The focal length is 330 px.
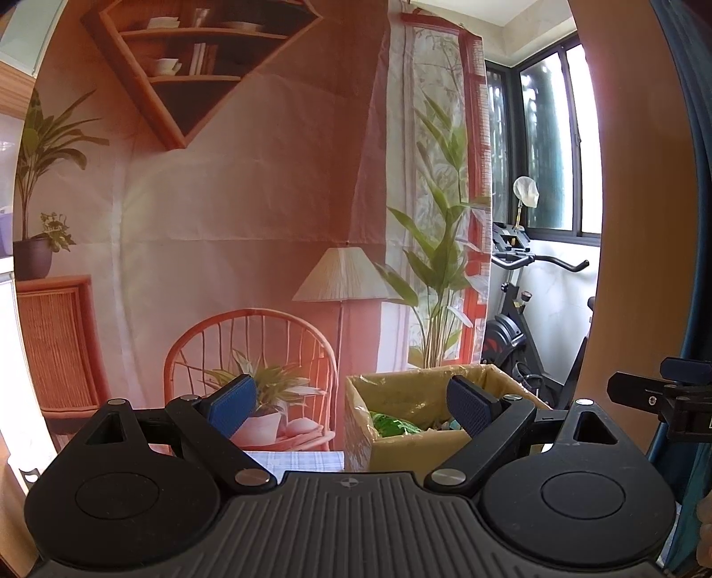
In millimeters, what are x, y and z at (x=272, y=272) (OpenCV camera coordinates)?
(-160, -58, 669)

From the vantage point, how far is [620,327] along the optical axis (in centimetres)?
60.2

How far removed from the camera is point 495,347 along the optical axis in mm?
1653

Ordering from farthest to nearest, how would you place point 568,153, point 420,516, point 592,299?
point 568,153
point 592,299
point 420,516

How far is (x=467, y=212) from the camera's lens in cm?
87.0

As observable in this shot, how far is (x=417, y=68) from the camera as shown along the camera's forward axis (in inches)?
28.54

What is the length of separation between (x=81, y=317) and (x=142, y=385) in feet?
0.63

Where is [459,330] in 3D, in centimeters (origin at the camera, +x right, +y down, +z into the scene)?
(31.7, 8.7, 92.7)

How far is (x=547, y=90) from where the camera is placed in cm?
156.3

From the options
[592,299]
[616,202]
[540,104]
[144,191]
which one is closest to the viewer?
[144,191]

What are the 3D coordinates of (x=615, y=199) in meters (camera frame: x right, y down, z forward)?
(0.647, -0.247, 0.592)

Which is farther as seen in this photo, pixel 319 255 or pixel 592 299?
pixel 592 299

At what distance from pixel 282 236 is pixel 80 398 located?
0.57m

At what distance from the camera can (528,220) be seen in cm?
192.0

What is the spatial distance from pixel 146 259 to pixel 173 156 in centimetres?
20.6

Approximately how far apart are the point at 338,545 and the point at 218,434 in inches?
1.80

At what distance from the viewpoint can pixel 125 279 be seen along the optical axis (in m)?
0.54

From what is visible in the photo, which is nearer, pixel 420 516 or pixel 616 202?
pixel 420 516

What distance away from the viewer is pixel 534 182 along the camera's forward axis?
5.769 ft

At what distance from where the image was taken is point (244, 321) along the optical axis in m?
0.66

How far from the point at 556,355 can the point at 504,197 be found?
1127 mm

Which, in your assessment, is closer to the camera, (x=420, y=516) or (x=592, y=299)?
(x=420, y=516)

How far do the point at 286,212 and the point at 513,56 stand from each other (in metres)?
2.20
